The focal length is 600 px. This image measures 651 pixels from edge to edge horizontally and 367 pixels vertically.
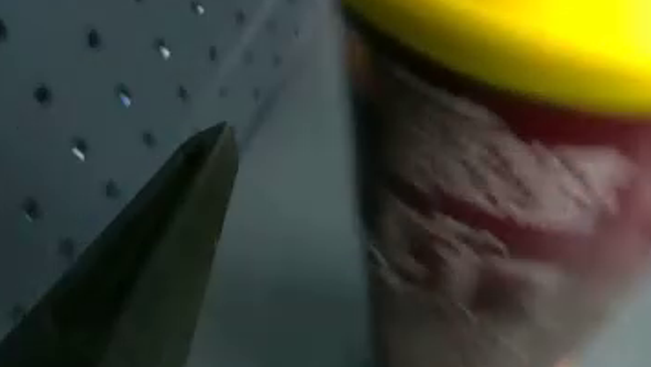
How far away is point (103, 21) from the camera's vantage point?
0.203 meters

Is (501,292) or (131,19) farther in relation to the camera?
(131,19)

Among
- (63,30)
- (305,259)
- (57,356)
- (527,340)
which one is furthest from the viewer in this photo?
(305,259)

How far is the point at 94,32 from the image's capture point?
0.202m

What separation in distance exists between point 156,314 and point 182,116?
168 mm

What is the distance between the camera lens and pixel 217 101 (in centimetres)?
27.0

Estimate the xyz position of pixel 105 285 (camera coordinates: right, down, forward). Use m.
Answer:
(-0.029, 0.014, 0.087)

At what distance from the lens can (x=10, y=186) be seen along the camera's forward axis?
18.5cm

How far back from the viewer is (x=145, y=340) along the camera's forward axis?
0.289ft

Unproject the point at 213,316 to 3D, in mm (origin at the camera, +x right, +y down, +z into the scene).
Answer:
(-44, 55, 258)

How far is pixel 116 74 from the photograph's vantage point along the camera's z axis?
0.212 m

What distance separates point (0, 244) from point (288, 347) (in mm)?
108

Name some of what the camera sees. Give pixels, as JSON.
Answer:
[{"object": "maroon can", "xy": [485, 274]}]

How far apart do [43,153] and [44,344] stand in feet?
0.411

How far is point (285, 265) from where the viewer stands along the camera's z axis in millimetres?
269

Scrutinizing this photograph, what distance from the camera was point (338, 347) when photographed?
0.244 m

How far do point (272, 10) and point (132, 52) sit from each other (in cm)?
9.9
